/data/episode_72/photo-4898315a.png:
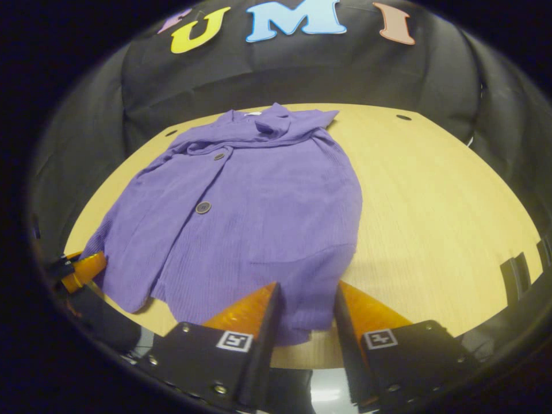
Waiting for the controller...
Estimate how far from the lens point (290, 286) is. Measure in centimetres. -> 13.0 centimeters.
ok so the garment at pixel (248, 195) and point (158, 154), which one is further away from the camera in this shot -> Point (158, 154).
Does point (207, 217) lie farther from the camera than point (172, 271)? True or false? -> True.
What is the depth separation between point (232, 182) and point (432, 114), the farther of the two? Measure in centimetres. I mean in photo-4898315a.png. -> 19.6 centimeters.
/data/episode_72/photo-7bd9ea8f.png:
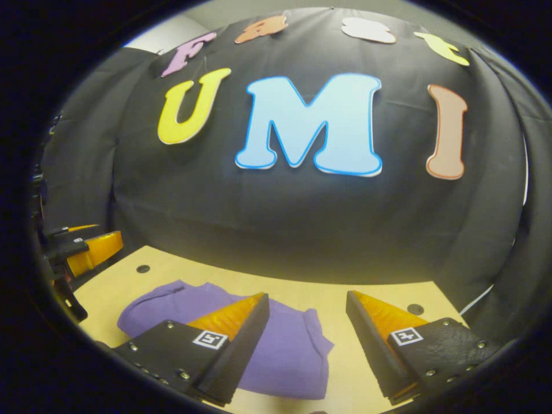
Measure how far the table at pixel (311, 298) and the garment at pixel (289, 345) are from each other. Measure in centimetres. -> 17.8 centimeters.
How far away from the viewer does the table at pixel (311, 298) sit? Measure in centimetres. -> 40.3 centimeters.
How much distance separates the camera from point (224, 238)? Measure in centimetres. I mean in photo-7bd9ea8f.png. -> 51.2 centimeters.
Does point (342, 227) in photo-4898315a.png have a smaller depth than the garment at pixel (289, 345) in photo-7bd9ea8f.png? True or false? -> True.
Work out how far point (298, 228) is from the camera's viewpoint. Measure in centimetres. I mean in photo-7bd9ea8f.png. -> 44.0 centimeters.
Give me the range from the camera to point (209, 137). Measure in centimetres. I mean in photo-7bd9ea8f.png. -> 46.4 centimeters.
